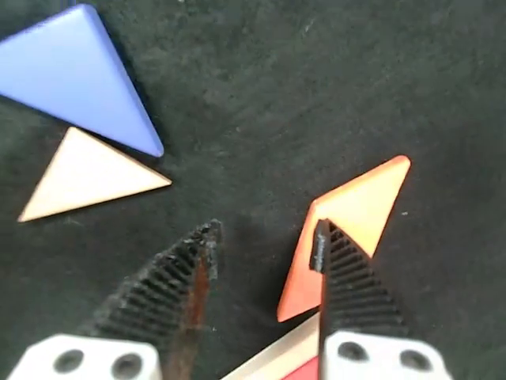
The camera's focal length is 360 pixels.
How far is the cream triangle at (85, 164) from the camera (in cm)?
12.0
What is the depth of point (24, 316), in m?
0.140
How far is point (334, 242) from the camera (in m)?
0.112
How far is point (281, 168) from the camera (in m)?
0.127
